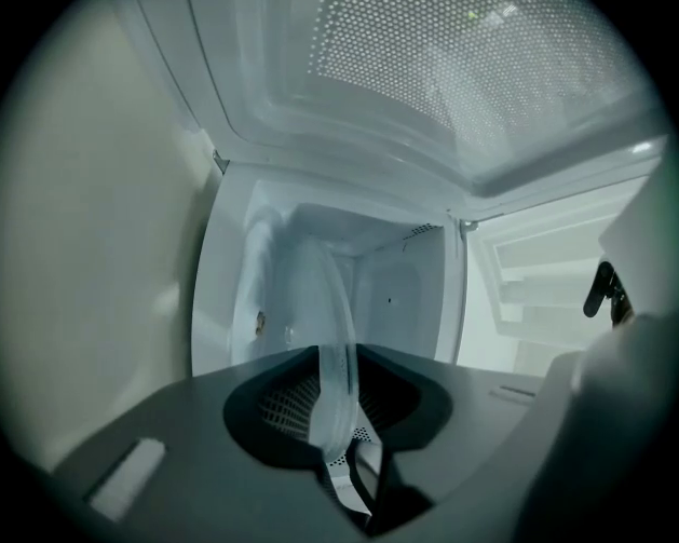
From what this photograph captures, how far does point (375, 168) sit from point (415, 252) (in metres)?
0.120

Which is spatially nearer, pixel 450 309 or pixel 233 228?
pixel 233 228

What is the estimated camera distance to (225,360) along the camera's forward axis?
0.092 metres

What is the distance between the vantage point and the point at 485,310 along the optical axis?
66.9 cm

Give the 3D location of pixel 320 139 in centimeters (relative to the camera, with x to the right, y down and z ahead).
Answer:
(-1.1, -7.5, 7.8)

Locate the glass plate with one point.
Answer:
(334, 352)

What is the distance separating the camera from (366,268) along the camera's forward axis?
1.081ft

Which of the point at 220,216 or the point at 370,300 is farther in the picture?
the point at 370,300

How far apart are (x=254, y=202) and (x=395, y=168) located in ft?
0.334

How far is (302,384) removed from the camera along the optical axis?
8.0cm

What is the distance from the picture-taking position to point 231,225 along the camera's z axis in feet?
0.323

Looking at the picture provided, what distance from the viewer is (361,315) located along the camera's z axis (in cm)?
32.9

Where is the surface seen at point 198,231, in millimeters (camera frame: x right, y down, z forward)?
(-112, -32, 104)

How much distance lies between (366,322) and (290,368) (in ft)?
0.842

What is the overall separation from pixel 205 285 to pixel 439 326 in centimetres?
19.5

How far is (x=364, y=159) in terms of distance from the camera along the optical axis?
0.090 m

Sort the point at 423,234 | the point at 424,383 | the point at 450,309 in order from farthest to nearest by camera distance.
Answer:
the point at 423,234 → the point at 450,309 → the point at 424,383

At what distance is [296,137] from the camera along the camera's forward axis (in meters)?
0.077
